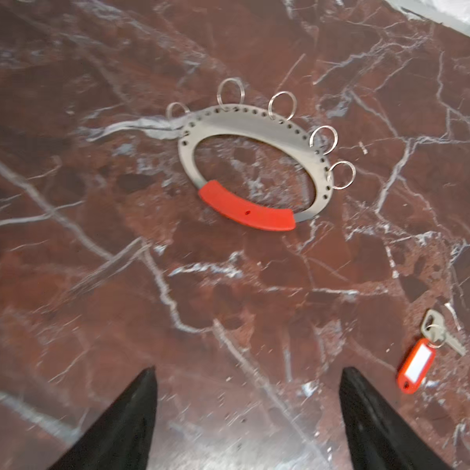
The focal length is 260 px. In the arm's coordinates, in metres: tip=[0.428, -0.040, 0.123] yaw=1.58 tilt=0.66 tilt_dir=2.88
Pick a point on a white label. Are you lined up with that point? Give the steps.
White label: at (416, 364)
Going straight down, the gripper lands at: (217, 330)
Gap right in the picture ≈ 0.173 m
Gap up in the picture ≈ -0.034 m
Picture right, in the arm's axes = (cos(yaw), sin(yaw)) = (cos(1.58), sin(1.58)) = (-0.009, 1.000)
Picture up, in the arm's axes = (-sin(yaw), cos(yaw)) = (-1.000, -0.009)
Move = gap right · picture right + gap up · picture up = 0.173 · (-0.009, 1.000) + (-0.034) · (-1.000, -0.009) = (0.032, 0.173) m
Goal = tip + move = (0.428, -0.040) + (0.032, 0.173) = (0.460, 0.133) m
Length of the move = √(0.032² + 0.173²) = 0.176 m
Lined up (within 0.02 m)? 0.176 ≥ 0.02, so no
